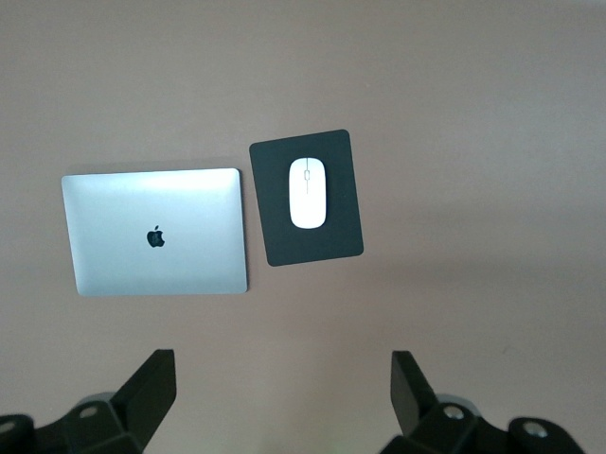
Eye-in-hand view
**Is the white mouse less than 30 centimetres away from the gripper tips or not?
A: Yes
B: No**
B

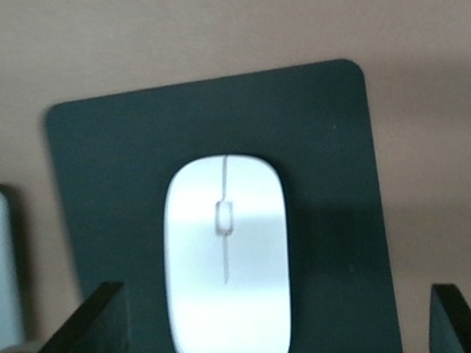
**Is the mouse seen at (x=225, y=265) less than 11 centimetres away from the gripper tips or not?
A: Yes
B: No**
A

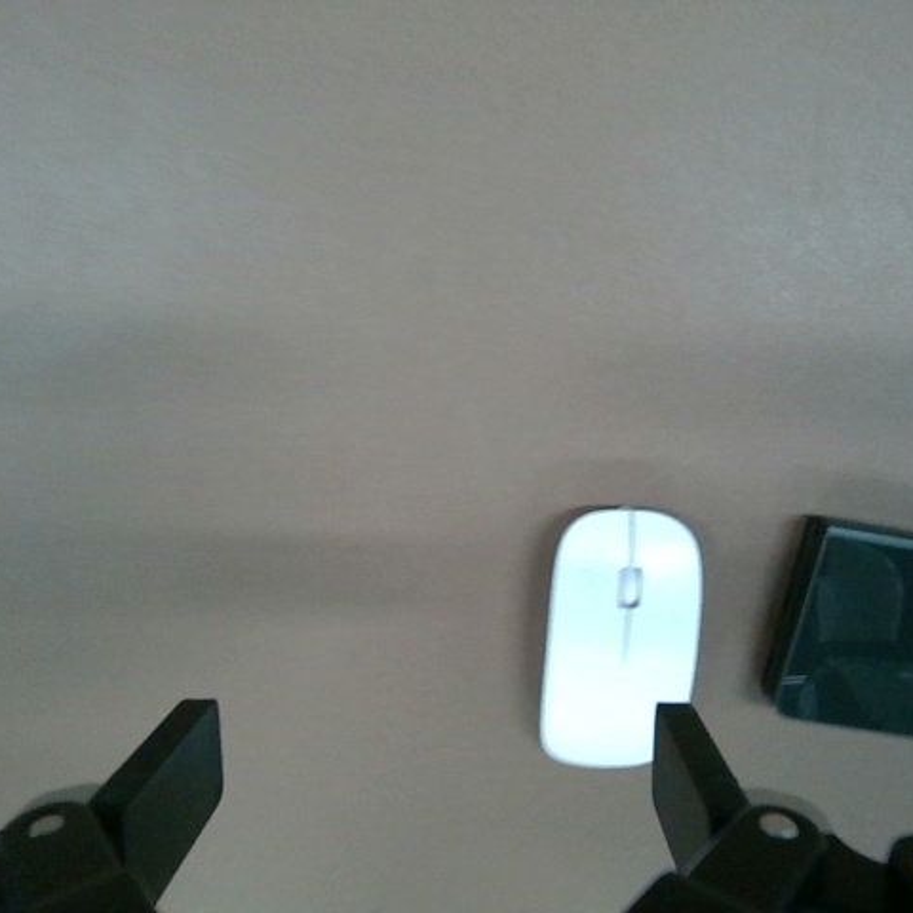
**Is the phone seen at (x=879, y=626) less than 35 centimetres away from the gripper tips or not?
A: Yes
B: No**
A

